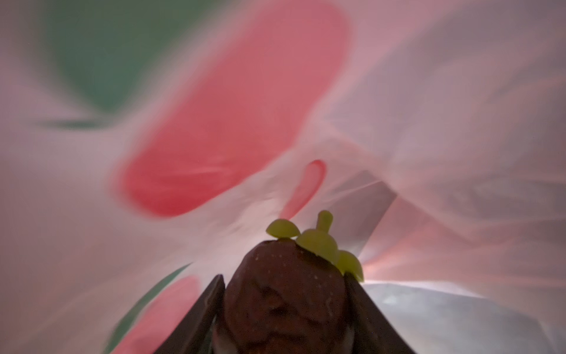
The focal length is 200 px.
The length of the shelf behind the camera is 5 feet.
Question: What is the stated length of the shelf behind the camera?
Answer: The stated length of the shelf is 5 feet.

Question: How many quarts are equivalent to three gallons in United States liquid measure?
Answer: Three gallons are equivalent to twelve quarts.

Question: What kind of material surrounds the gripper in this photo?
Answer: Thin, translucent, printed sheet material

Question: The dark brown fruit at <284, 300> vs the point at <459, 253>: is the first one nearer the camera? Return a boolean.
Answer: True

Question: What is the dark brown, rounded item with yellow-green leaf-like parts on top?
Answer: It appears to be a fruit, possibly an artificial one.

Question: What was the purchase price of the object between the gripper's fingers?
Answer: The photo cannot show that.

Question: Along the viewing direction, how far away is the point at <444, 334>? In centimetres, please. Just the number.
Answer: 12.4

